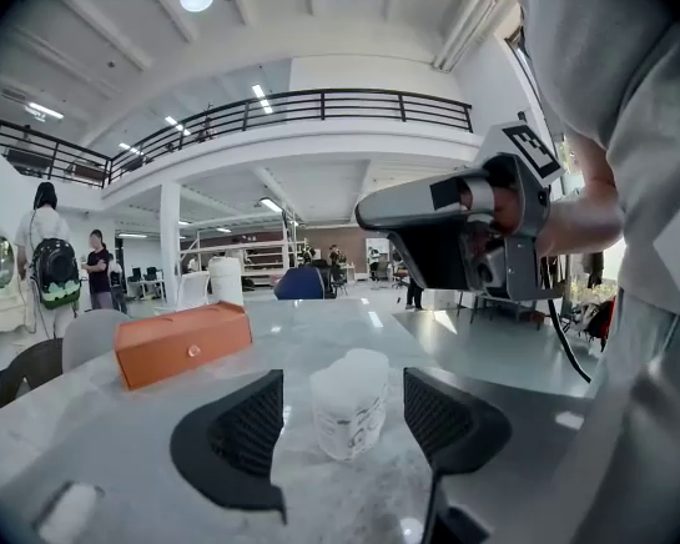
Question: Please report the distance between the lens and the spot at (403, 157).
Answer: roughly 2.50 metres

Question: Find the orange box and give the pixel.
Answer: (185, 344)

